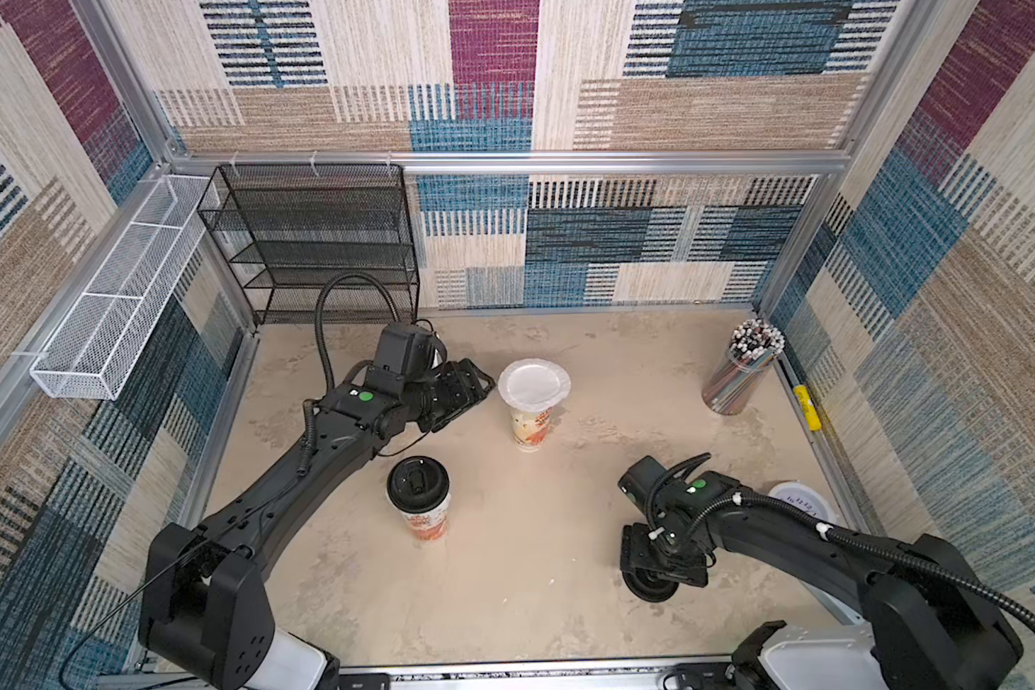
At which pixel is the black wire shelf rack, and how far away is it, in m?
(292, 231), 1.103 m
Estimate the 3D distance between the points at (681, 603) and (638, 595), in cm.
7.2
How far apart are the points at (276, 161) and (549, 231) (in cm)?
53.1
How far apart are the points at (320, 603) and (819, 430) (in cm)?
98.6
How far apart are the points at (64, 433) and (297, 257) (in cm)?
55.2
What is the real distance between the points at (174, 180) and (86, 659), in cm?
75.7
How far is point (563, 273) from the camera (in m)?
1.206
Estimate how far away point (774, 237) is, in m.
1.131
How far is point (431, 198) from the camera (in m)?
1.048
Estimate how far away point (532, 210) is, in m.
1.075
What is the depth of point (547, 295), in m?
1.247
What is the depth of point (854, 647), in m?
0.520
